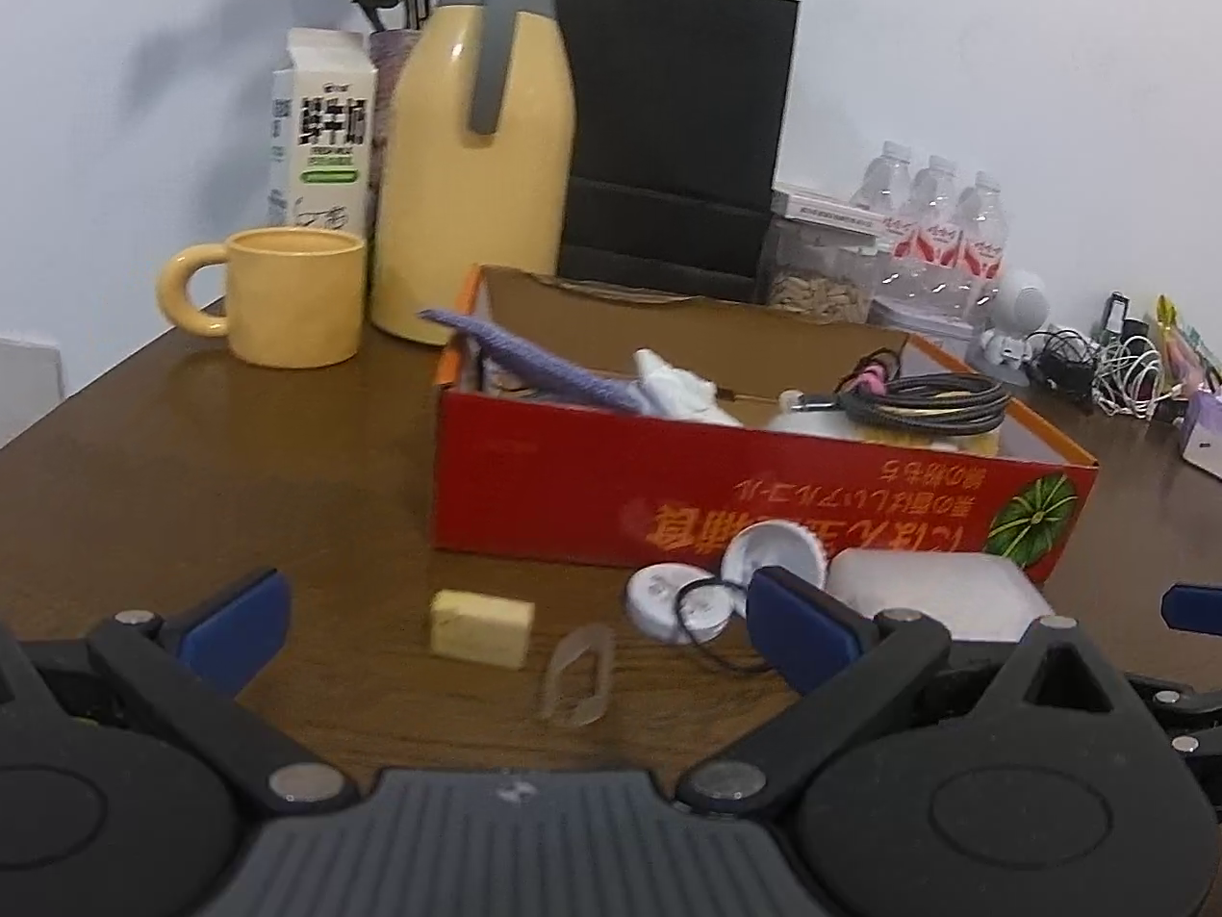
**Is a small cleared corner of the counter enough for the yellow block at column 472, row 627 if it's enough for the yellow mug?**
Yes

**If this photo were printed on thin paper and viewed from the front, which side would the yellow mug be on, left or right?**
Left

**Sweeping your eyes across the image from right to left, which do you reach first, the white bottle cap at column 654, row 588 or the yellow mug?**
The white bottle cap

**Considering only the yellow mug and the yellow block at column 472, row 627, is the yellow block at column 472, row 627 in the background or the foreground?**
The foreground

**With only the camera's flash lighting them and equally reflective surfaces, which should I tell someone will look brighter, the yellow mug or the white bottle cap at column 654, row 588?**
The white bottle cap

